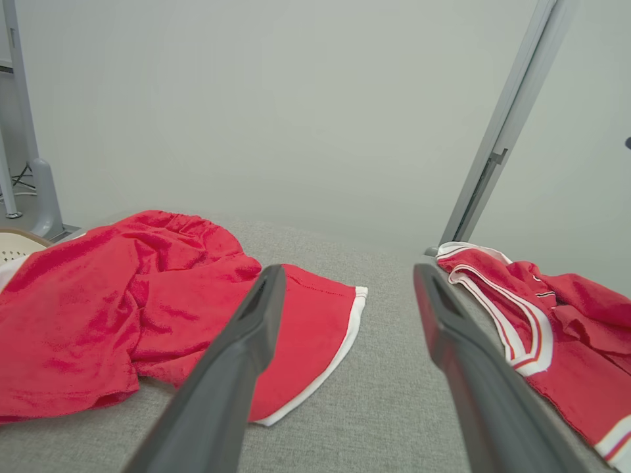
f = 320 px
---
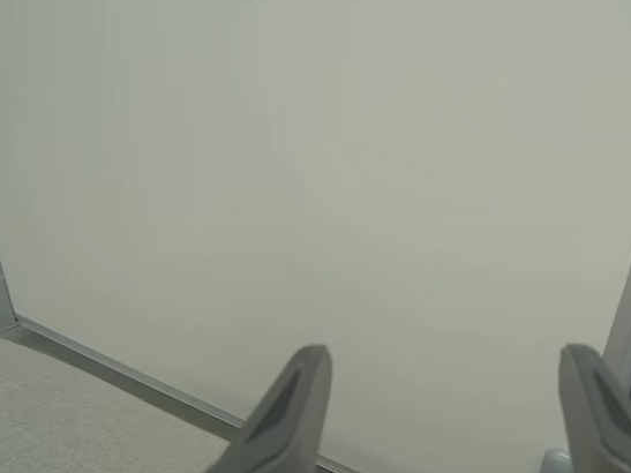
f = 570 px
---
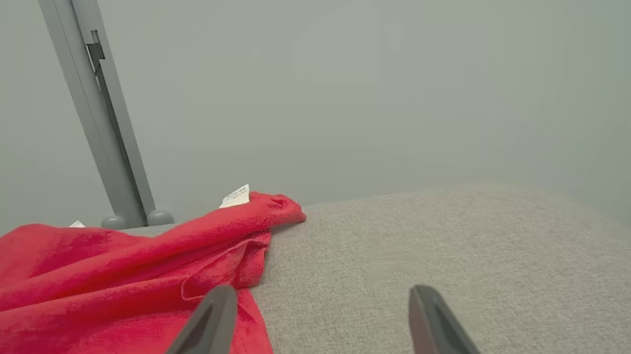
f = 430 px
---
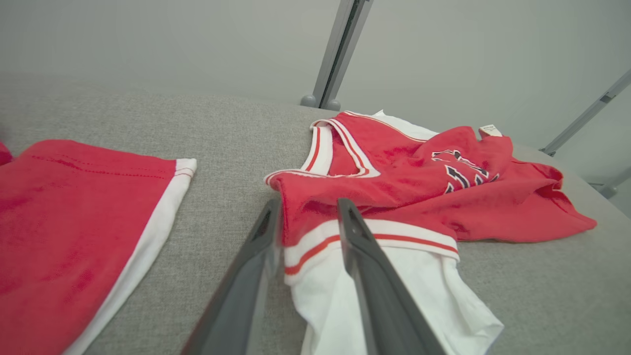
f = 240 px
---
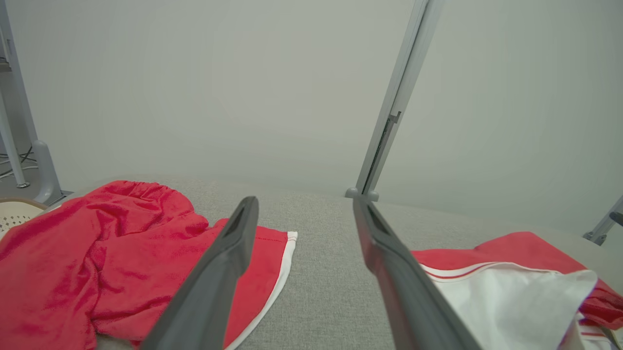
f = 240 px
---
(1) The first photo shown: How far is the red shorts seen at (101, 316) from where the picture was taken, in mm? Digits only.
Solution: 223
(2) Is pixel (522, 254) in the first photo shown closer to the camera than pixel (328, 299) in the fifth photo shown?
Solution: No.
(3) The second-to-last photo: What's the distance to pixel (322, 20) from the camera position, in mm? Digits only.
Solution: 508
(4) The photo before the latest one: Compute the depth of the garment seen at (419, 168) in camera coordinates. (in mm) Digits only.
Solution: 215
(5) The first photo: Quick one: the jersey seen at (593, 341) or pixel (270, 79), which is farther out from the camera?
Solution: pixel (270, 79)
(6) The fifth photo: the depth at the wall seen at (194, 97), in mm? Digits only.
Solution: 624
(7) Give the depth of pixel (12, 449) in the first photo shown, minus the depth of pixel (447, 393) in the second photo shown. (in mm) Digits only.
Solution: -416
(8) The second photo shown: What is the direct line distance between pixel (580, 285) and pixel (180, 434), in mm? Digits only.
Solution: 339
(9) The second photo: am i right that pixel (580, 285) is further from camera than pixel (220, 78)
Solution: No.
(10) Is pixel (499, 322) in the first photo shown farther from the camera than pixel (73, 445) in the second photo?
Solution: No.
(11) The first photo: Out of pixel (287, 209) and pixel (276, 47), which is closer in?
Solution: pixel (276, 47)
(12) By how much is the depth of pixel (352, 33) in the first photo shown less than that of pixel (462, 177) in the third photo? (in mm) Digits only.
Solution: 142
